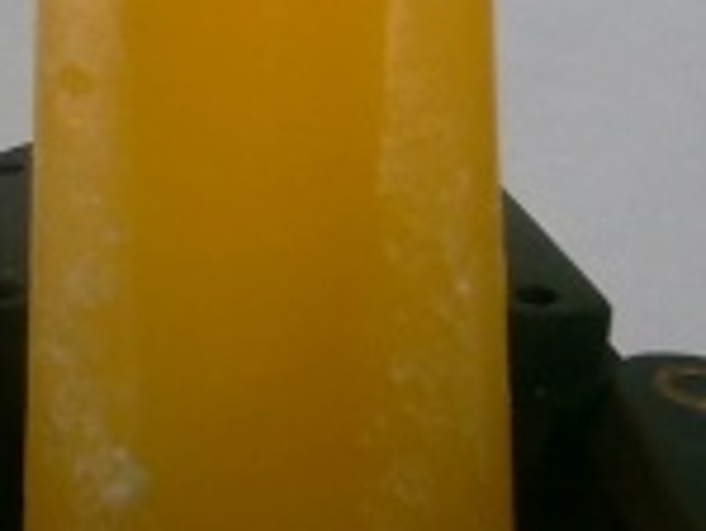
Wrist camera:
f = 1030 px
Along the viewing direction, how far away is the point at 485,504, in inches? 3 inches
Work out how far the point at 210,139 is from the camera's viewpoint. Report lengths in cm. 7 centimeters
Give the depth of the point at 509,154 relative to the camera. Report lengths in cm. 21 centimeters
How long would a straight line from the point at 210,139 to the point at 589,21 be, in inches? 7 inches
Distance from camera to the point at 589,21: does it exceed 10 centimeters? Yes
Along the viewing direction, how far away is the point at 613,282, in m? 0.21 meters
